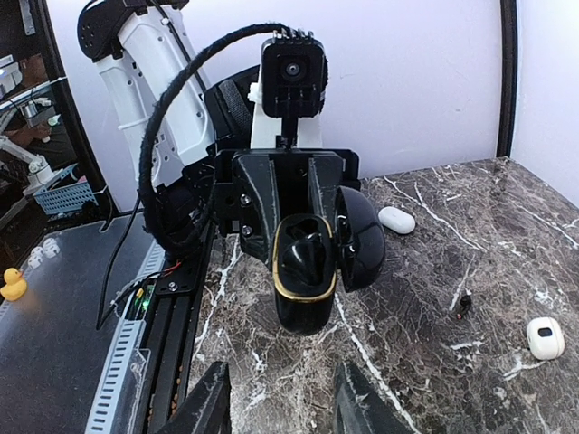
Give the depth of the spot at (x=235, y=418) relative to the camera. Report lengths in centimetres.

It's roughly 27.0 centimetres from the lens.

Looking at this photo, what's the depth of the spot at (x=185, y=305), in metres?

Depth: 0.419 metres.

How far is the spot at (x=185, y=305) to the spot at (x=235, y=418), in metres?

approx 0.192 metres

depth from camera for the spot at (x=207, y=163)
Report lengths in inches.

I'd say 12.5 inches.

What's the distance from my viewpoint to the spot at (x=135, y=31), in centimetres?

I'd estimate 26.1 centimetres.

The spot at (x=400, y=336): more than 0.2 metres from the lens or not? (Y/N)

Y

